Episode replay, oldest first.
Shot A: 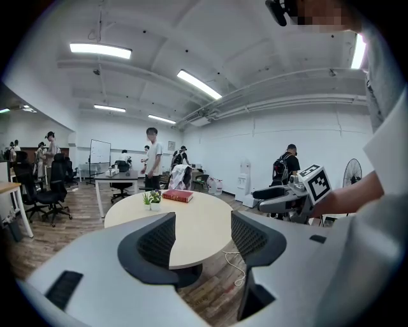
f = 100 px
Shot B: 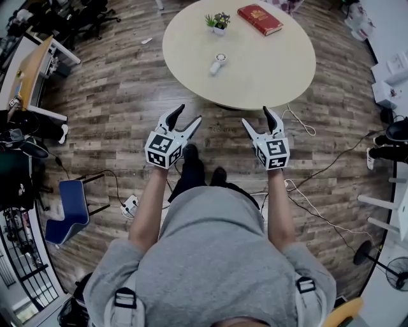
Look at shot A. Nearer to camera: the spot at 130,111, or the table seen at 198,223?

table seen at 198,223

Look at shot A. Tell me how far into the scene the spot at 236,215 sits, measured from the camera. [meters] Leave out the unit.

0.08

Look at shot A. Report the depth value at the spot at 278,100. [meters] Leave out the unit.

1.75

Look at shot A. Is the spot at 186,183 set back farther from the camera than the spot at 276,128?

no

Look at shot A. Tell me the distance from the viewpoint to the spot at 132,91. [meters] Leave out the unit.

2.56

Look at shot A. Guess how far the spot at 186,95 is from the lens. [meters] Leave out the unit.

2.89

